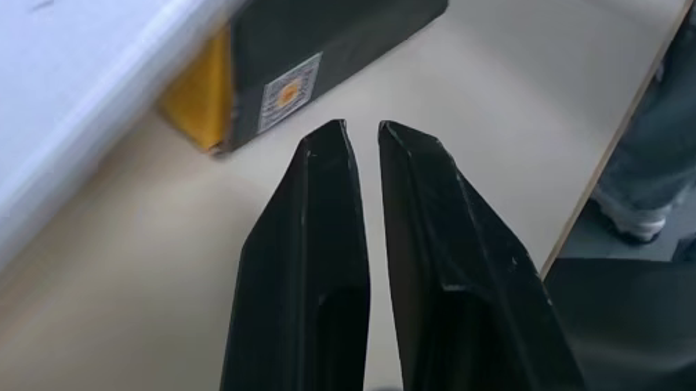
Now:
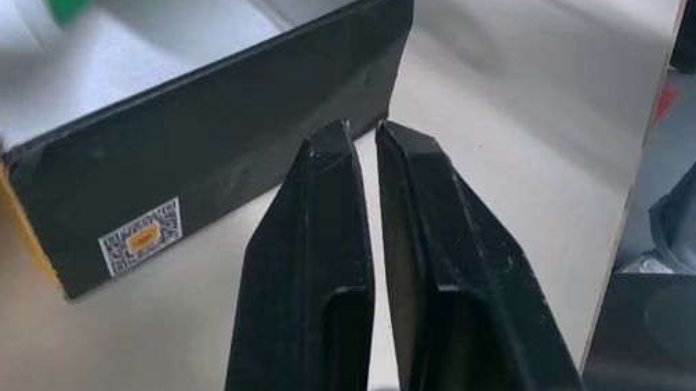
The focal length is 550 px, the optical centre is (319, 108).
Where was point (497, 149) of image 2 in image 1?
[489, 80]
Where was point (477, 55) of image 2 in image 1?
[479, 1]
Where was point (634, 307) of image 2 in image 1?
[616, 290]
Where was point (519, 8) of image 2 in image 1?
out of view
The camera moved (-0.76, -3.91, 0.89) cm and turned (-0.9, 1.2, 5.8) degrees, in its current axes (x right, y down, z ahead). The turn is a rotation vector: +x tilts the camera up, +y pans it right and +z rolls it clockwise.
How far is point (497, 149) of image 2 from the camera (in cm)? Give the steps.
Same point in image 1: (489, 80)
Lens distortion: small
With the camera's turn undone = (489, 80) rotated by (0.9, -1.2, -5.8) degrees = (473, 55)
Disparity in y = 55 - 149 = -94 px
Pixels from centre = 55 - 108 = -53 px
Depth = (focal length * move down - pixels from centre * move ahead) / disparity = (550 * (-3.91) - (-53) * 0.89) / (-94) = (-2150.5 - (-47.17)) / (-94) = -2103.33 / (-94) = 22.4 cm
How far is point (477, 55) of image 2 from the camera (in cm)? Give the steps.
Same point in image 1: (479, 1)
Lens distortion: small
With the camera's turn undone = (479, 1) rotated by (0.9, -1.2, -5.8) degrees = (455, -22)
Disparity in y = -22 - 55 = -77 px
Pixels from centre = -22 - 108 = -130 px
Depth = (focal length * move down - pixels from centre * move ahead) / disparity = (550 * (-3.91) - (-130) * 0.89) / (-77) = (-2150.5 - (-115.7)) / (-77) = -2034.8 / (-77) = 26.4 cm
